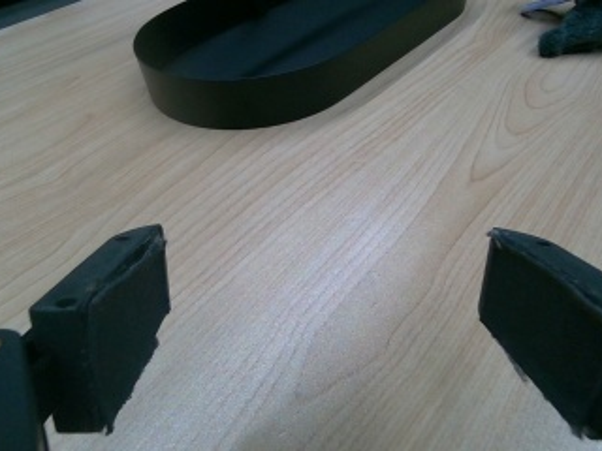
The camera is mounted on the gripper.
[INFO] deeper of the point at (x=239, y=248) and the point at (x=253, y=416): the point at (x=239, y=248)
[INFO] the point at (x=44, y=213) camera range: 19.5 cm
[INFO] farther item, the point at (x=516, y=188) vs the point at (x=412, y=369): the point at (x=516, y=188)
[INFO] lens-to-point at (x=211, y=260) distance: 16.8 cm
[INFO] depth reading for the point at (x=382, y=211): 18.1 cm
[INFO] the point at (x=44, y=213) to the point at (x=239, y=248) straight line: 10.4 cm
